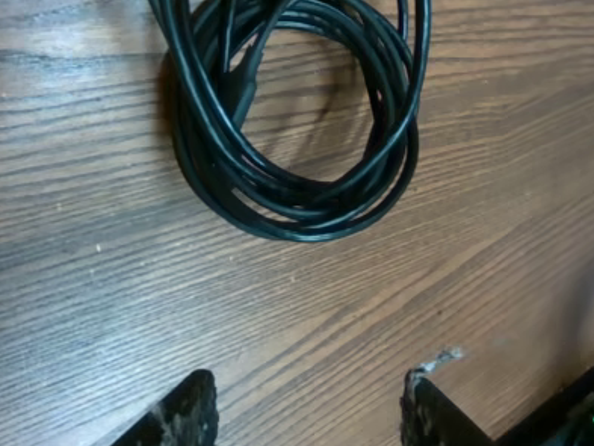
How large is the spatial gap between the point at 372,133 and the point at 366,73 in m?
0.029

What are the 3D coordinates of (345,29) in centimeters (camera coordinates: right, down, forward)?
(2.2, -8.6, 21.7)

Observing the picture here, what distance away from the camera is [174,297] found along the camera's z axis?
22.7 centimetres

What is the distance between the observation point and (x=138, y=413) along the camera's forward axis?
0.767 ft

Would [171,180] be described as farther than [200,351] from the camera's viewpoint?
No

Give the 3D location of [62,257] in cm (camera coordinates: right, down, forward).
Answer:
(-9.2, 1.4, 19.7)

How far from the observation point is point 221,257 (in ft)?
0.766

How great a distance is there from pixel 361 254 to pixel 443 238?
0.066m

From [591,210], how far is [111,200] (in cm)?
37.8

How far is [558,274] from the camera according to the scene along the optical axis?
1.312 ft

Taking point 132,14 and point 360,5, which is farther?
point 360,5

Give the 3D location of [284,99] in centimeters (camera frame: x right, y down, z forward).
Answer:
(-0.5, -5.7, 22.7)

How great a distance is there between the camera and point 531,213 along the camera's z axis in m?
0.355

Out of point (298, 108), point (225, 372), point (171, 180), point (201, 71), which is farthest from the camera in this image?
point (225, 372)

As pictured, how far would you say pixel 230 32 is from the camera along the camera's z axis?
190 mm

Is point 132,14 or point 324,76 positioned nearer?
point 132,14

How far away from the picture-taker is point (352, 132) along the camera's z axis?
25.2 centimetres

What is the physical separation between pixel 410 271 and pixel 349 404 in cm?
9.3

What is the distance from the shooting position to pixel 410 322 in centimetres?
31.6

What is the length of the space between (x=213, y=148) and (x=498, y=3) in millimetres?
201

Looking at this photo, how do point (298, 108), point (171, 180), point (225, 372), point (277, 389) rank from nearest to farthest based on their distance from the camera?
point (171, 180), point (298, 108), point (225, 372), point (277, 389)

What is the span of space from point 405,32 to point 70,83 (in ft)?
0.485

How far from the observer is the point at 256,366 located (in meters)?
0.263
